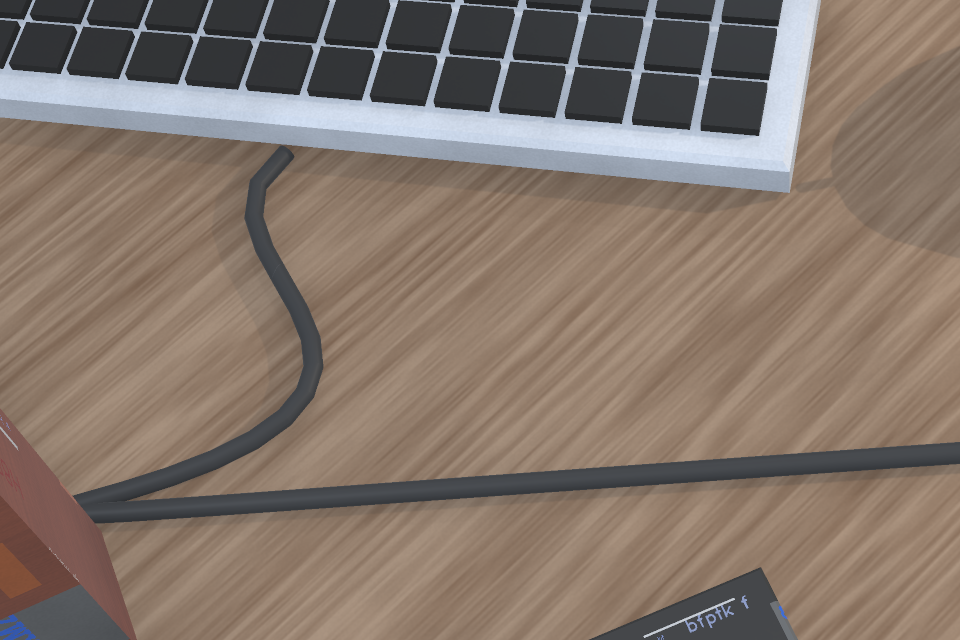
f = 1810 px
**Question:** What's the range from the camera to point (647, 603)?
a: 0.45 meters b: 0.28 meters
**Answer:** a: 0.45 meters

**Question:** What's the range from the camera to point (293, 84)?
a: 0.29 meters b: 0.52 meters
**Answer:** b: 0.52 meters

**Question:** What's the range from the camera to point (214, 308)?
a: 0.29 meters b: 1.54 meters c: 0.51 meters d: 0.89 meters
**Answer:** c: 0.51 meters

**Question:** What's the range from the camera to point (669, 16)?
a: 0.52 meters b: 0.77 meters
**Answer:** a: 0.52 meters

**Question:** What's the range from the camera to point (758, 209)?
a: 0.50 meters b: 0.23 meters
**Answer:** a: 0.50 meters

